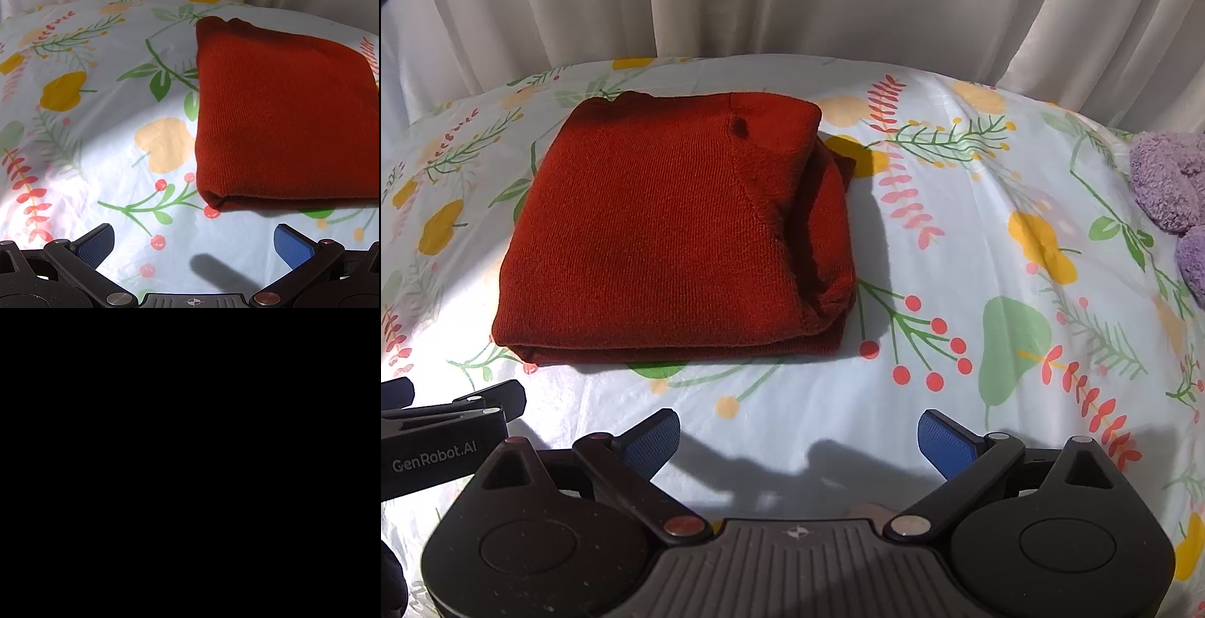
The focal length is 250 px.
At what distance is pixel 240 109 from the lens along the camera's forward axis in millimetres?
210

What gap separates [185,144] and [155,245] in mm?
108

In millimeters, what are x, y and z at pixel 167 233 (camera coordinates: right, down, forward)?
(-19, 69, 212)

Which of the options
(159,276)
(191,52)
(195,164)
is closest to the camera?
(159,276)

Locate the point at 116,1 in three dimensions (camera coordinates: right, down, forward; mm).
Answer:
(-151, -318, 444)

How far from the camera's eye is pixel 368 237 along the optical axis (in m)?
0.199

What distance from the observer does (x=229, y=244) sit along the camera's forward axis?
0.678 feet

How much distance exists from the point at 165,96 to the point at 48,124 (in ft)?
0.501

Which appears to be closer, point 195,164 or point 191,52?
point 195,164

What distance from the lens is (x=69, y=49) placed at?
367 mm

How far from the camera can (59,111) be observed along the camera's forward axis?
0.293 m

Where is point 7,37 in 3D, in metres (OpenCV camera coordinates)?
(-0.421, -0.276, 0.427)

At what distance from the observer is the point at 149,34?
375mm

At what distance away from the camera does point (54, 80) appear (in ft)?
1.074

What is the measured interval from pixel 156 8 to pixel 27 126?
312mm

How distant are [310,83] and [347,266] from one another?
211 mm

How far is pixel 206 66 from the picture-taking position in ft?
0.809

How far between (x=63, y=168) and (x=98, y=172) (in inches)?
1.71

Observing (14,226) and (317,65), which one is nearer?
(14,226)

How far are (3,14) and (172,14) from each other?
1.673ft

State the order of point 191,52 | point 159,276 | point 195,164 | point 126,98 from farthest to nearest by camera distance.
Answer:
point 191,52
point 126,98
point 195,164
point 159,276

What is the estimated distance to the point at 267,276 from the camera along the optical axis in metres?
0.189
